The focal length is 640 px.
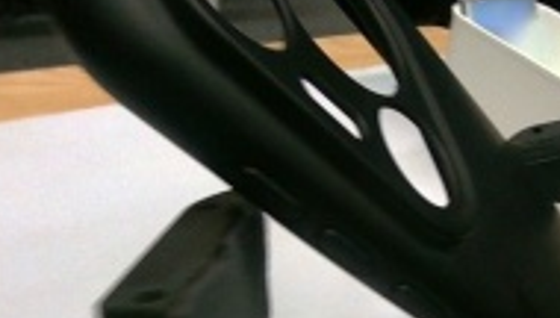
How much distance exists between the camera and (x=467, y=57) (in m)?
0.42

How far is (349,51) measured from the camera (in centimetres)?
62.3

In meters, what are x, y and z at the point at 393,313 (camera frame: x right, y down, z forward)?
(0.059, 0.080, 0.321)

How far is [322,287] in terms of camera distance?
0.33 m

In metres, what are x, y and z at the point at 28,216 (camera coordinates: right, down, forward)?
(-0.126, 0.031, 0.356)

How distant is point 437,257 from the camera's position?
0.09 metres

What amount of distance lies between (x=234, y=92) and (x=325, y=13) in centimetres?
235.1

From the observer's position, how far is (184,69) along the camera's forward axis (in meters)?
0.08

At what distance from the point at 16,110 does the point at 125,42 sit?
1.409ft

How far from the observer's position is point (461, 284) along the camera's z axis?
0.10m

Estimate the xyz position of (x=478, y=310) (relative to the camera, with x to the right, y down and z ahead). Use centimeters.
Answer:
(3.2, 2.4, 9.7)

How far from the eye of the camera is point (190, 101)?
0.08m

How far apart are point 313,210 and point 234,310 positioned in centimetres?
1.7

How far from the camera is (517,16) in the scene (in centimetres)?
46.5

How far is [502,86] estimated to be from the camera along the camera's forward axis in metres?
0.41

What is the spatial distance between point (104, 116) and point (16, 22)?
1668 millimetres
